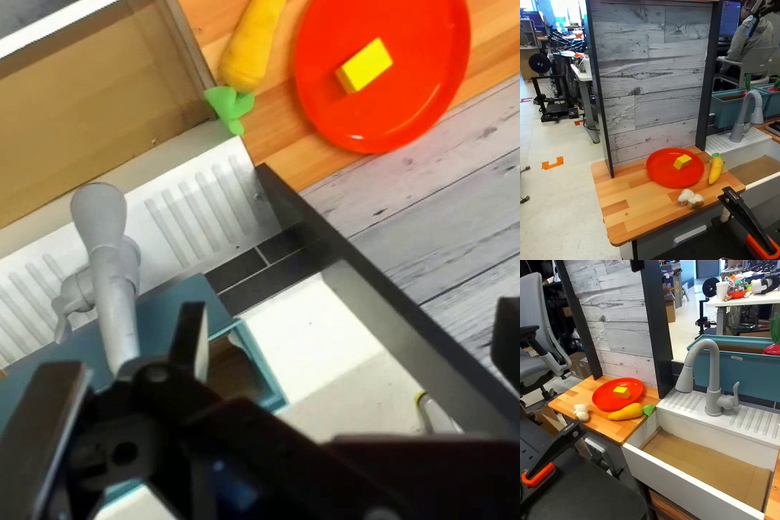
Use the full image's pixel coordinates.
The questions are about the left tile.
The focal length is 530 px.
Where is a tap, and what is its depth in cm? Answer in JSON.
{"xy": [111, 279], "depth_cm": 31.1}
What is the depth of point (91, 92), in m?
0.539
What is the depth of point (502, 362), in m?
0.156
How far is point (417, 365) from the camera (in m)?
0.327
